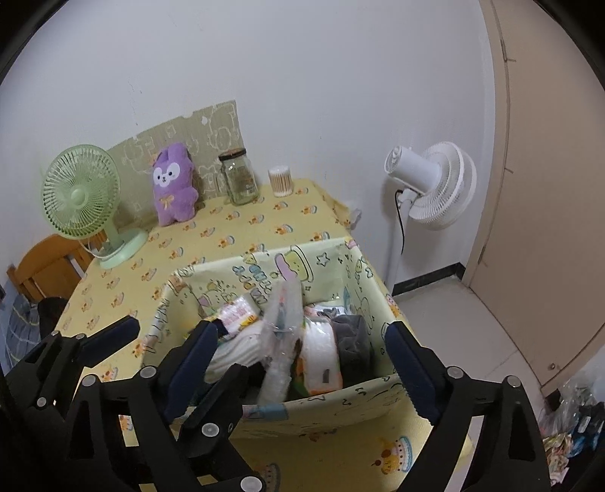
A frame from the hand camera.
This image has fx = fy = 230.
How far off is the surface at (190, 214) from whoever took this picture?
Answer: 22.8 inches from the camera.
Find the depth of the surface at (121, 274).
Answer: About 16.8 inches.
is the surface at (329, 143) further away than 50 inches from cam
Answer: No
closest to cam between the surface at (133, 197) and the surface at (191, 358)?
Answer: Going with the surface at (191, 358).
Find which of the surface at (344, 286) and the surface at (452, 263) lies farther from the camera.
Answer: That would be the surface at (452, 263).
